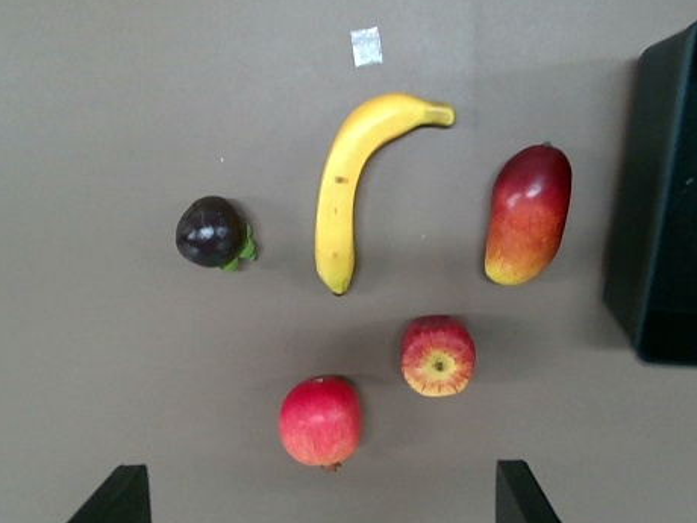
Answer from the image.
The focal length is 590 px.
[request] Q: lateral offset of the apple near column 438, row 355 from the end effector's fingertips. (Unit: centimeters)
[reply] Right: 7.3 cm
[request] Looking at this frame, should the TCP go left to align with the box near column 662, row 187? Answer yes or no.
[reply] No
[request] What's the along-axis gap between the gripper tips and the banana near column 349, row 187, in centimeters?
[reply] 34.1 cm
[request] Up-down offset from the TCP line to the banana near column 349, row 187, per the wrist camera, in centimeters?
[reply] Up: 8.9 cm
